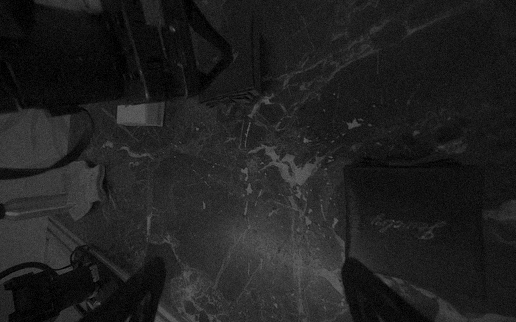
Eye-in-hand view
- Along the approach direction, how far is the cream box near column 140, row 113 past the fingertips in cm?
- The approach depth from the fingertips to the cream box near column 140, row 113 is about 23.8 centimetres.
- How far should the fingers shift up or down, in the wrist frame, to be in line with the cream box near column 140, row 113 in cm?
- Relative to where the jaws point in the wrist view, the cream box near column 140, row 113 is 1.9 centimetres up.
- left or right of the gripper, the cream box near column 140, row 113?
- To reach the cream box near column 140, row 113, the hand has to go left.
